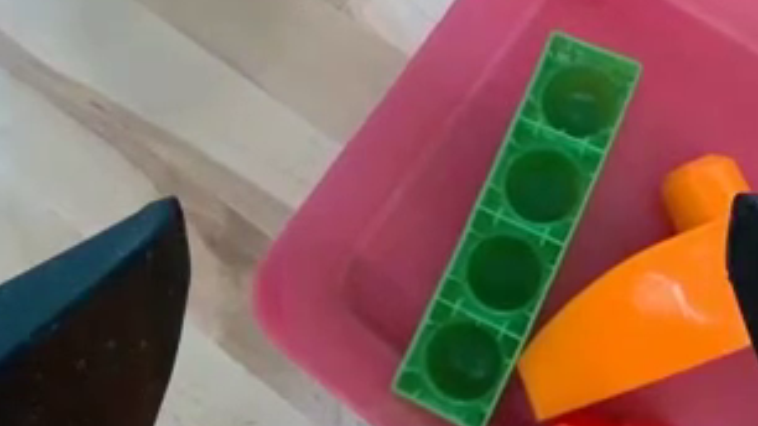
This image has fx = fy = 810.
[request] Answer true or false: the orange block at <650, 320> is to the right of the long green block at <474, 325>.
[reply] true
[request] To slide the orange block at <650, 320> to the horizontal centre of the photo, which way should it move, right or left?
[reply] left
